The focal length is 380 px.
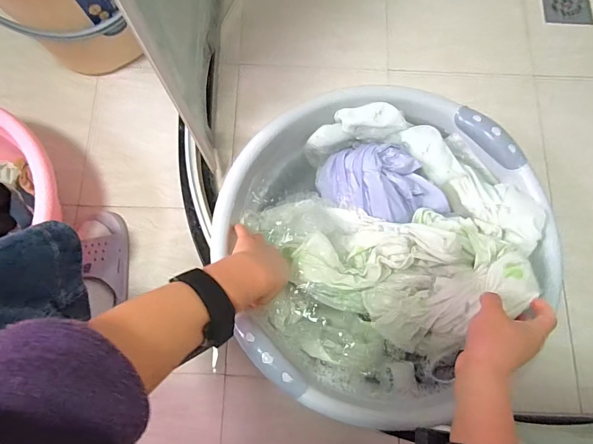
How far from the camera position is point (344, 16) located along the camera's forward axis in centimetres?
80.9

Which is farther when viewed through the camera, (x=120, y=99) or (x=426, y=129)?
(x=120, y=99)

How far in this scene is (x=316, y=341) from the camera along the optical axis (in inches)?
18.80

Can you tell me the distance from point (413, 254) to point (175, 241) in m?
0.433

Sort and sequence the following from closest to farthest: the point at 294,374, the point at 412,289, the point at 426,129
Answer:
the point at 294,374 < the point at 412,289 < the point at 426,129

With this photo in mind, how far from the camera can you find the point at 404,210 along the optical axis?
51.6 centimetres

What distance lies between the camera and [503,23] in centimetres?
82.6

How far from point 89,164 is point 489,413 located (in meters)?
0.781

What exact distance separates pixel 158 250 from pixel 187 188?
5.39 inches

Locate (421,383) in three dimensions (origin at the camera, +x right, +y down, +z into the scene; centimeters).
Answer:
(15.9, 20.7, 46.8)

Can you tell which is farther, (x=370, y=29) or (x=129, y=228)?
(x=370, y=29)

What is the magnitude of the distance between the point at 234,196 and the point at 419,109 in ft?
0.966

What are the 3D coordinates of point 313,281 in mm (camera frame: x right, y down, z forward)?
(22, 78, 489)

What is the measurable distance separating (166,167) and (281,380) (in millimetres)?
480

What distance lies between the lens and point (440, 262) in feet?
1.497

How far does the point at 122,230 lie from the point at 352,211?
43.9 centimetres

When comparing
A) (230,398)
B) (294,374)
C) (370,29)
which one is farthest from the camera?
(370,29)

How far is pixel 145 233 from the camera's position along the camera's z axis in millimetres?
701

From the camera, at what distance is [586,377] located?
2.104 ft

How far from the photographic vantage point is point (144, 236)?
2.292ft

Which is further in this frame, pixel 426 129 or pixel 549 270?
pixel 426 129

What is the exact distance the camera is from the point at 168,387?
61.4cm

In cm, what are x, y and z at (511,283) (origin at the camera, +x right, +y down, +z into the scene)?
(23.9, 6.9, 41.3)
